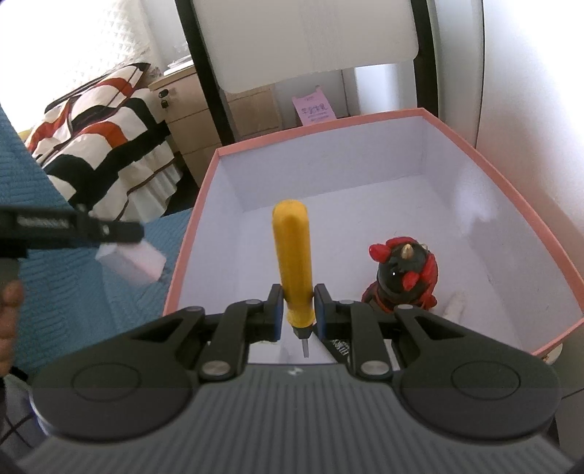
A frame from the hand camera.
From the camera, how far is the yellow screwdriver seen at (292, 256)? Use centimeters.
approx. 10.8cm
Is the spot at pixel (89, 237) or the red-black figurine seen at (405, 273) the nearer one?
the spot at pixel (89, 237)
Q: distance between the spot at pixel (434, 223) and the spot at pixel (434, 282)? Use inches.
approx. 5.9in
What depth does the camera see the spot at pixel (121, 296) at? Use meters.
approx. 0.359m
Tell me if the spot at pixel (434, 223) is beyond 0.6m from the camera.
nope
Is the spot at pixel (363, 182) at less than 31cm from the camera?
nope
